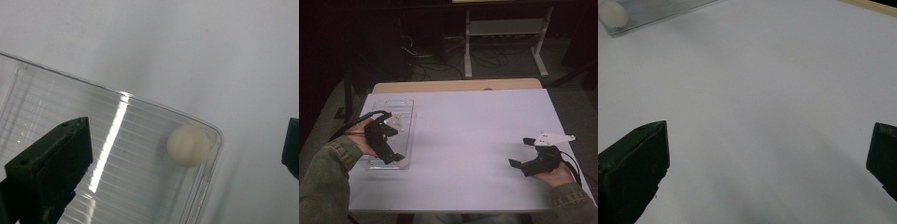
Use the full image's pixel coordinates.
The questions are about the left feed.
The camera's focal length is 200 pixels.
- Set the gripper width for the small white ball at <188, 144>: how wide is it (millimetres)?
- 47 mm
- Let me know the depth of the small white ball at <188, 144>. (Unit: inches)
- 8.7 in
